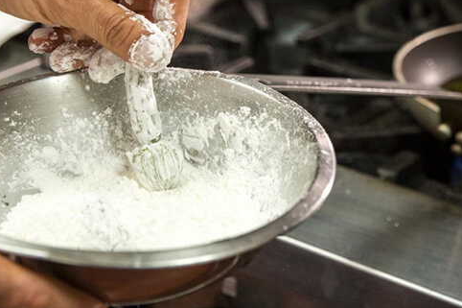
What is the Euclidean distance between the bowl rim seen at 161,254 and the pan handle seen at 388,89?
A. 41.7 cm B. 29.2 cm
B. 29.2 cm
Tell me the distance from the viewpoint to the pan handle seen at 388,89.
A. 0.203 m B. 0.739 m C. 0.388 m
B. 0.739 m
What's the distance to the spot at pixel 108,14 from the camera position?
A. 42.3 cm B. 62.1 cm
B. 62.1 cm
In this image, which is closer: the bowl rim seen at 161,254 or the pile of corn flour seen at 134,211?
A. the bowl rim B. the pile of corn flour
A. the bowl rim
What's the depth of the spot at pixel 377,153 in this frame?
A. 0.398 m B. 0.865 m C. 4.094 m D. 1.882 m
B. 0.865 m
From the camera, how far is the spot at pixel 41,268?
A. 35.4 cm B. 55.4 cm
B. 55.4 cm
